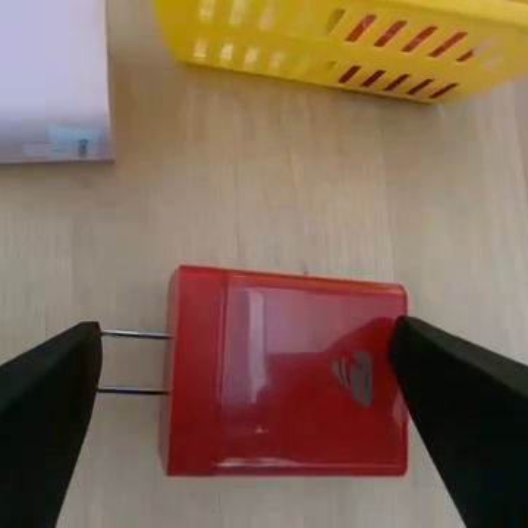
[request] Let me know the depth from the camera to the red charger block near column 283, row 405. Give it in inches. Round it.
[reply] 4 inches, roughly.
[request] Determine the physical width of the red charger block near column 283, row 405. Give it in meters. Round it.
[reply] Probably around 0.05 meters.
